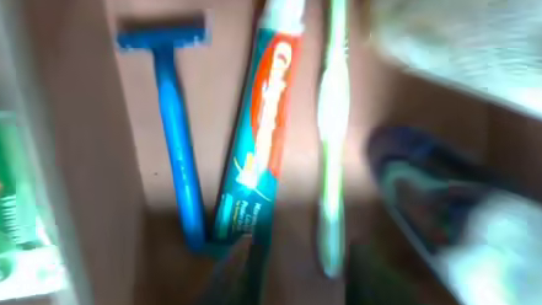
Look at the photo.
Input: Panning which way, left or right, would be sensible if you want the blue razor at pixel <176, 137> centred in the shot?
[a] left
[b] right
Output: [a]
Input: Along the camera's left-right direction, which way would the green toothbrush at pixel <332, 100> have to move to get farther from the blue razor at pixel <176, 137>: left or right?
[a] left
[b] right
Output: [b]
